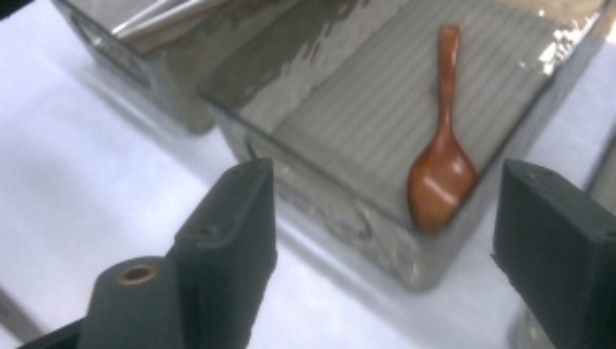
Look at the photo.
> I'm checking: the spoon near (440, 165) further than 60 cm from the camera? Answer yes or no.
no
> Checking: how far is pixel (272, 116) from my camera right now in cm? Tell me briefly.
About 30.3 cm from the camera.
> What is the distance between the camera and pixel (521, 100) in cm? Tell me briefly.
I'd say 28.8 cm.
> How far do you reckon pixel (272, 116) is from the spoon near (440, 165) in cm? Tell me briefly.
About 11.8 cm.
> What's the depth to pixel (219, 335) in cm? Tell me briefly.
It's about 7.3 cm away.
